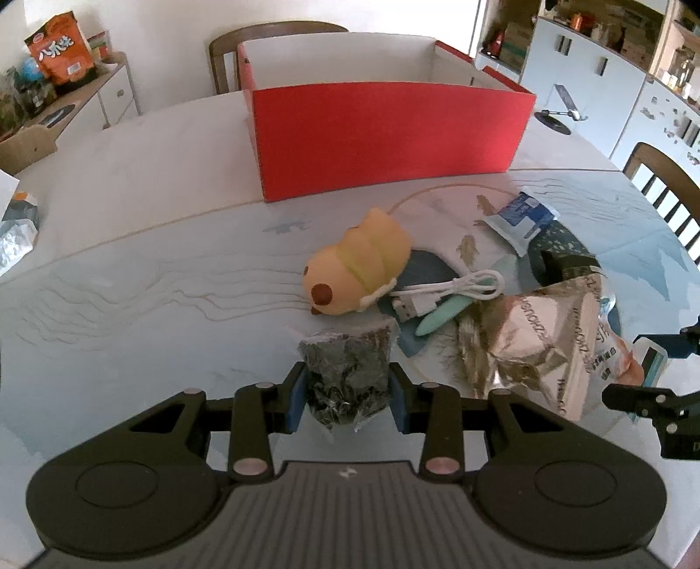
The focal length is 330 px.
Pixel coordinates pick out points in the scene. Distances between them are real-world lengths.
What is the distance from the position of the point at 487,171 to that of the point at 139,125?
50.7 cm

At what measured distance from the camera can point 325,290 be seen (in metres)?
0.192

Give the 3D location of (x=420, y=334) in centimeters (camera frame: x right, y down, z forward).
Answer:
(5.2, 3.2, 20.1)

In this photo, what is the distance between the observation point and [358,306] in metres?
0.197

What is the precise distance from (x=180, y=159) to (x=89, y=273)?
0.173 metres

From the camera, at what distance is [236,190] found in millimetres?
287

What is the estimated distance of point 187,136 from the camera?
0.354m

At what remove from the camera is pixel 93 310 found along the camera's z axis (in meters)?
0.202

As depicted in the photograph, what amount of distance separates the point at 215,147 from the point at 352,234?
0.245 metres

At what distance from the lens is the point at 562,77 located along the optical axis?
53.90 inches

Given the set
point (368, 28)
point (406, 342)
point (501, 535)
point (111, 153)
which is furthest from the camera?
point (368, 28)

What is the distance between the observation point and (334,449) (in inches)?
6.16

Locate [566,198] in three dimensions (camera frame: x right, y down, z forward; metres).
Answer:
(0.280, -0.107, 0.314)

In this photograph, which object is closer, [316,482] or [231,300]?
[316,482]

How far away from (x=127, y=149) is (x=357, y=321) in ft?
1.322

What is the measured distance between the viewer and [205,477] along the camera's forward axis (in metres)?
0.051

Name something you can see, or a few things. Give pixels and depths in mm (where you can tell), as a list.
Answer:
- mint pen (442, 315): 201 mm
- red open box (385, 135): 253 mm
- yellow plush toy (359, 267): 192 mm
- phone stand (559, 114)
- crumpled silver bag (533, 342): 160 mm
- white USB cable (455, 288)

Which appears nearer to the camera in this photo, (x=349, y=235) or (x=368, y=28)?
(x=349, y=235)
